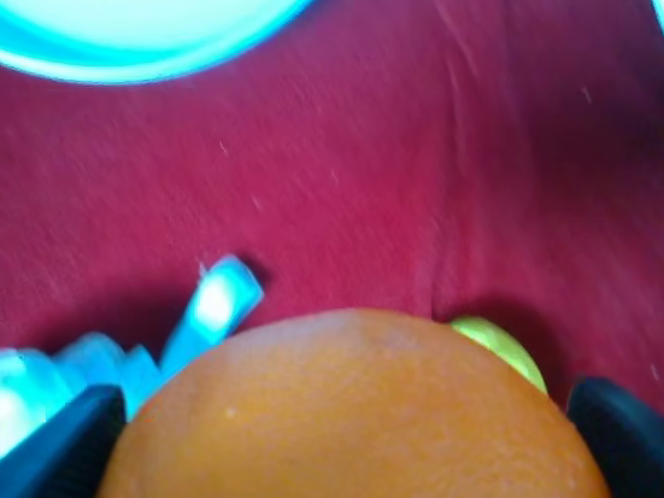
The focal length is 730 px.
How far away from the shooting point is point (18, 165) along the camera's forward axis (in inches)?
11.32

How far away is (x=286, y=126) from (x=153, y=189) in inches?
2.32

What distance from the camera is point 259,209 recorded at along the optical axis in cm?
29.4

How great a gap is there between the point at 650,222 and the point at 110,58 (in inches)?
8.65

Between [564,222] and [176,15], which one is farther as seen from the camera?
[564,222]

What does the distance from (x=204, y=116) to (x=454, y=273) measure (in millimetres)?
120

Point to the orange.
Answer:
[352,441]

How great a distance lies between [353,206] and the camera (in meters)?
0.296

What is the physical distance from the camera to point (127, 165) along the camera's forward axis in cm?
28.9

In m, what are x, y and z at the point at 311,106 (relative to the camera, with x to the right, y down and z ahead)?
(-0.008, -0.055, 0.285)

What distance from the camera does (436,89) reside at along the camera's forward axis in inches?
11.24

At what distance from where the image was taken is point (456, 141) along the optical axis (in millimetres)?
291

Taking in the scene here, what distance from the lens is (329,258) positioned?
30.1cm

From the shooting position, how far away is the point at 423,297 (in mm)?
307

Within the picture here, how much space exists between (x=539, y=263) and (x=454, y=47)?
0.094 m

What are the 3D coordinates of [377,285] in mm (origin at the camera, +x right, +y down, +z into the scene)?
(19, 15, 305)

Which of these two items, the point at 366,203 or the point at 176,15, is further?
the point at 366,203
